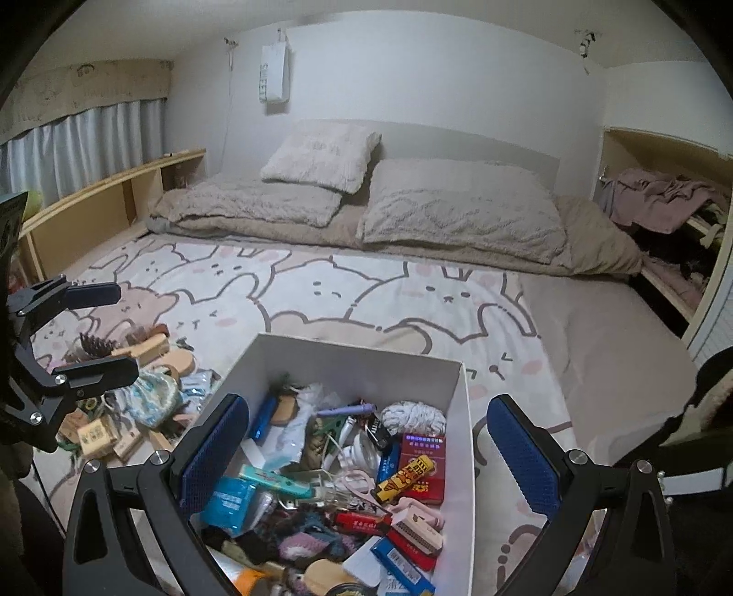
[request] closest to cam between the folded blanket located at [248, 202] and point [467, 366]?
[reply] Point [467, 366].
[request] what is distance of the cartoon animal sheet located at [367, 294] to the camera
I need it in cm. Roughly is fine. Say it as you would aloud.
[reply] Sixty-four centimetres.
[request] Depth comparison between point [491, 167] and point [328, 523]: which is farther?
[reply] Point [491, 167].
